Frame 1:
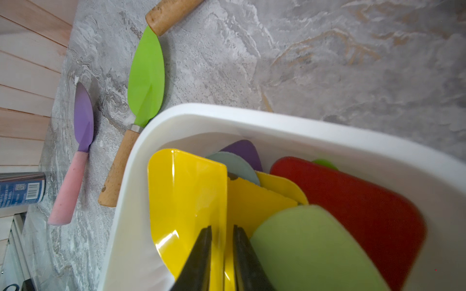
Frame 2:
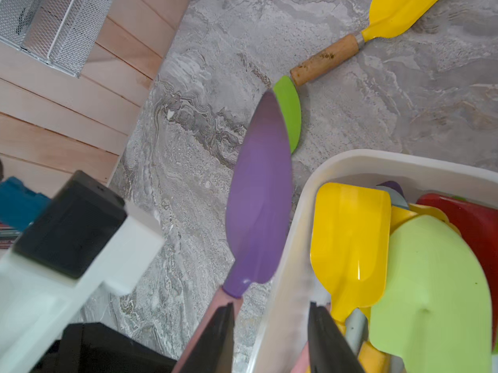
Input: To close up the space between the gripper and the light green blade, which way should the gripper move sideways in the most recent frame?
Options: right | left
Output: right
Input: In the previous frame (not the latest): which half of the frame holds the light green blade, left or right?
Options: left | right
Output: left
